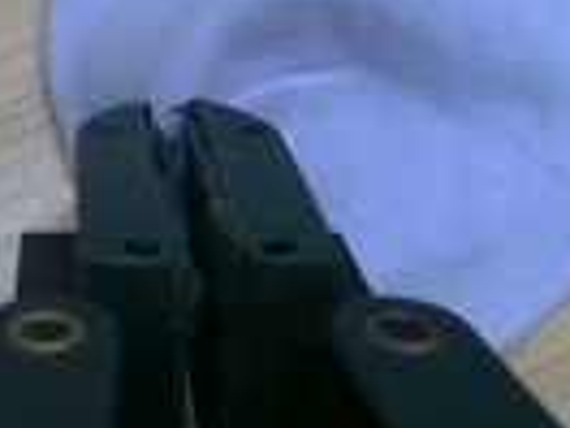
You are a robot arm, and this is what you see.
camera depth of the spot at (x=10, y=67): 11.6 centimetres
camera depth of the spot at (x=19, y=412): 6.1 centimetres
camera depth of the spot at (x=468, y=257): 11.0 centimetres
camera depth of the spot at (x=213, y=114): 9.5 centimetres
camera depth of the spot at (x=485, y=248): 11.5 centimetres
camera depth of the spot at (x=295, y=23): 10.6 centimetres
